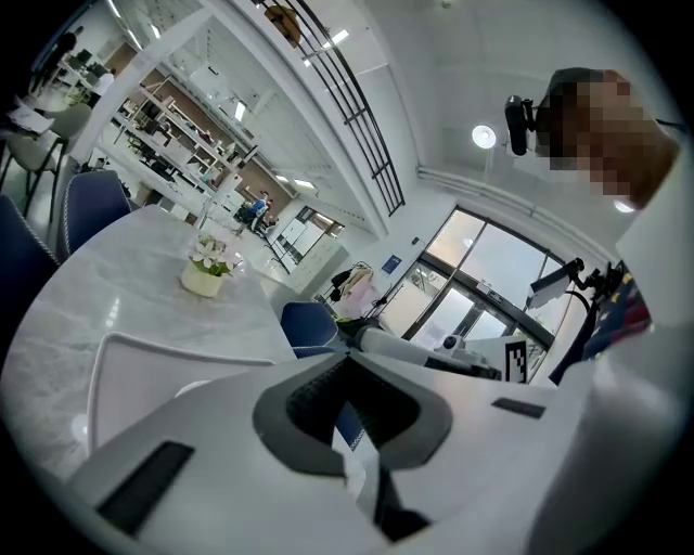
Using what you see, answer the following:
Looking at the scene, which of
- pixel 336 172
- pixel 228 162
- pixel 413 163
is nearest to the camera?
pixel 228 162

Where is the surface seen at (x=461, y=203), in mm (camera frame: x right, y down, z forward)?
(2877, -1745, 3430)

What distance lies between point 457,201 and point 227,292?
477.4 cm

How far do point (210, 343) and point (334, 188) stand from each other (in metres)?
3.977

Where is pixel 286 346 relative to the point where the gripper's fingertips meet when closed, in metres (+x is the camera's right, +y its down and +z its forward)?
(-0.223, 0.213, 0.434)

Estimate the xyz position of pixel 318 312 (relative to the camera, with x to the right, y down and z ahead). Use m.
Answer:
(-0.168, 0.240, 0.960)

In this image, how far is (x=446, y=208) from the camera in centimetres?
353.9

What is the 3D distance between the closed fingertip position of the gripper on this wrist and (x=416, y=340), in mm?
3340

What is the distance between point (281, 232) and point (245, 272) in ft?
16.773

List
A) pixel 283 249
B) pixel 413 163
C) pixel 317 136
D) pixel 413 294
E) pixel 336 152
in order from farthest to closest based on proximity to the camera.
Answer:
pixel 283 249 → pixel 413 163 → pixel 413 294 → pixel 336 152 → pixel 317 136

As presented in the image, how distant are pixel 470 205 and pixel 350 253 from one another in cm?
322.4

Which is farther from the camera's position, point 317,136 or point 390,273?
point 390,273

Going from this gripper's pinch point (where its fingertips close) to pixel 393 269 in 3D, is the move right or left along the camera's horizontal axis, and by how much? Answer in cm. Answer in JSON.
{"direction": "right", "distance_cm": 102.0}

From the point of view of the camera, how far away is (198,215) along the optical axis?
169.5 centimetres

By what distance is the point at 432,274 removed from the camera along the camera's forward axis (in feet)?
10.643

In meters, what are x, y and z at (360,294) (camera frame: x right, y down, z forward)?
(0.285, 0.430, 3.247)

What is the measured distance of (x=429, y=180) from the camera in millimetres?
3916

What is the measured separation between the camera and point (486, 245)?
291.0cm

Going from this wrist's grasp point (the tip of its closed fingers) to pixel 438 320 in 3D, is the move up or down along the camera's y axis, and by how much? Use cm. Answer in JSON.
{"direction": "down", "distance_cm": 87.1}

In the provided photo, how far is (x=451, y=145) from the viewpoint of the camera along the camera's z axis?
2.978 meters

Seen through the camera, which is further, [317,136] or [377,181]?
[377,181]

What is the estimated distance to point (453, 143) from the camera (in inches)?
112.77

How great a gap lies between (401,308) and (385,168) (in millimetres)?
3111

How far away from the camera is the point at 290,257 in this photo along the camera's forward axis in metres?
5.217

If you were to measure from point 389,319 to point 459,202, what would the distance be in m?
3.376

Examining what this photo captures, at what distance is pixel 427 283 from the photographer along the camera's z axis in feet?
10.525

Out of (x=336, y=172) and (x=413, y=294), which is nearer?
(x=336, y=172)
